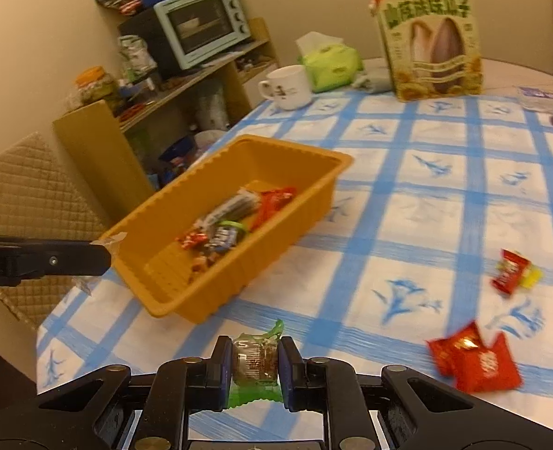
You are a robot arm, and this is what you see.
[request] Now determine: point column 218, row 177 or the small red-and-yellow candy near column 511, row 268, which is farther from the camera?
[reply] point column 218, row 177
[request] Work out how far the tray near column 302, row 214 is from the camera's viewpoint.
[reply] 14.8 inches
[request] Which is closer to where the photo was taken from, point column 138, row 131 or the green wrapper near column 255, row 358?
[reply] the green wrapper near column 255, row 358
[request] How far from the green wrapper near column 255, row 358 is the tray near column 302, row 214?
[reply] 10.3 inches
[request] Work out whether point column 157, row 436 or point column 408, row 256 is the more distant one.
[reply] point column 408, row 256
[request] Find the distance between point column 255, row 93 and the camera.
[reply] 55.4 inches
[request] Camera-to-point column 8, row 30 range?
[reply] 32.4 inches
[request] What is the depth value of point column 216, row 302?
[reply] 13.4 inches
